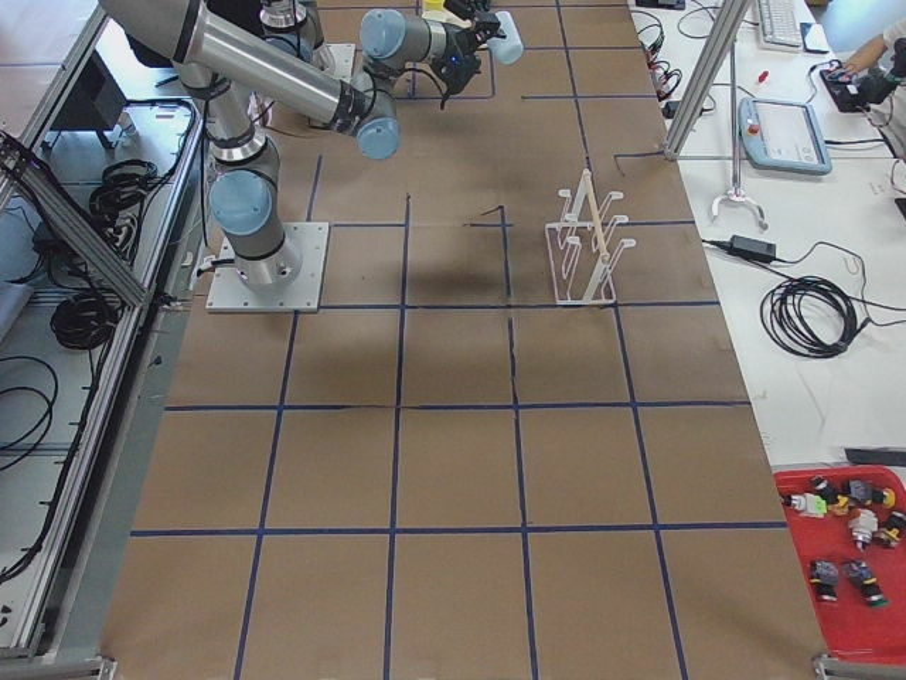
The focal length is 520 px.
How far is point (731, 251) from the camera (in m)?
1.333
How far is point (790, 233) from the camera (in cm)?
136.6
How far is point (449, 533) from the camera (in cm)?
94.2
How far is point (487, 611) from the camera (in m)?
0.881
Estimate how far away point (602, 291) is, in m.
1.186
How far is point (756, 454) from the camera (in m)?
1.006
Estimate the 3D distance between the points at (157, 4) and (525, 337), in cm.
84.1
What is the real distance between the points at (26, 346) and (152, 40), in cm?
165.5
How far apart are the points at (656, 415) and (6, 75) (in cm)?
203.7
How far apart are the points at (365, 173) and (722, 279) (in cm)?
95.1
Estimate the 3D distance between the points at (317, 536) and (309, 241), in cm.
67.3
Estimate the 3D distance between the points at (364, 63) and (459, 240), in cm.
45.0
